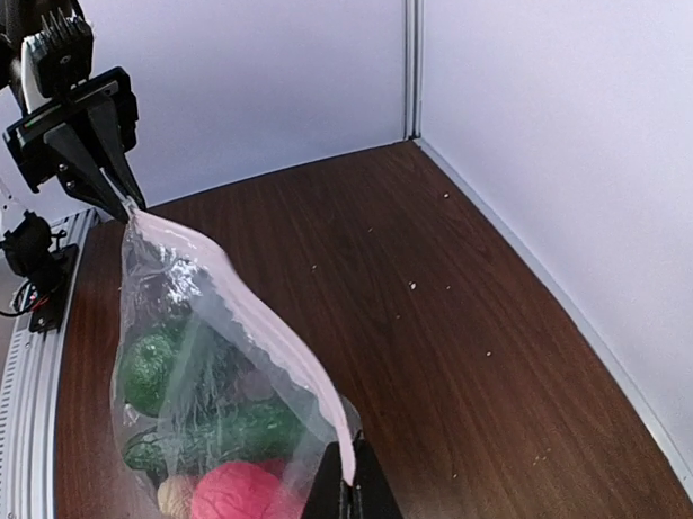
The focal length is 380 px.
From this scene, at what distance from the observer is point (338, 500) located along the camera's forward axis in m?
0.065

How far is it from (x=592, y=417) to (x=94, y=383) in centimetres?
62.6

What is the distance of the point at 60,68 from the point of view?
0.489 ft

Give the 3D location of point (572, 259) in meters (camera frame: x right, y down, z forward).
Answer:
(0.309, 0.001, 0.460)

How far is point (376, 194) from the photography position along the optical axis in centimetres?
65.4

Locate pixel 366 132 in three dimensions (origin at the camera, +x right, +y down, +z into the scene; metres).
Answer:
(0.044, -0.273, 0.792)

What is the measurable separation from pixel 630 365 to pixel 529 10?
1.567 feet

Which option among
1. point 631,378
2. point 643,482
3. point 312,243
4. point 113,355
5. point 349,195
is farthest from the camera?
point 349,195

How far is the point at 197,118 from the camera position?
0.645m

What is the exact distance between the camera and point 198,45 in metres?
0.558

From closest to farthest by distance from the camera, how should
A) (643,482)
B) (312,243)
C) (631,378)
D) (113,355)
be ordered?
(643,482) < (631,378) < (113,355) < (312,243)

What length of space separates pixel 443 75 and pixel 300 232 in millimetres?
396

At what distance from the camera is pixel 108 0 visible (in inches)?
17.38

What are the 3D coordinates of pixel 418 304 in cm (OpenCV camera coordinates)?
(9.3, 5.8, 48.7)

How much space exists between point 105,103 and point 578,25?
1.565 feet

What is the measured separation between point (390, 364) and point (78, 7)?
17.09 inches

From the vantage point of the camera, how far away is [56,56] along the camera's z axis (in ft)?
0.452

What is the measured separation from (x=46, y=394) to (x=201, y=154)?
0.510 meters

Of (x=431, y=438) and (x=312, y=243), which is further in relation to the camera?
(x=312, y=243)

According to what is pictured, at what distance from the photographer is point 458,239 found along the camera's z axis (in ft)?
1.855

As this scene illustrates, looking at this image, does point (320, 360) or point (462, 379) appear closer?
point (462, 379)

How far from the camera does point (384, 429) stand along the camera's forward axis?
37.6 centimetres
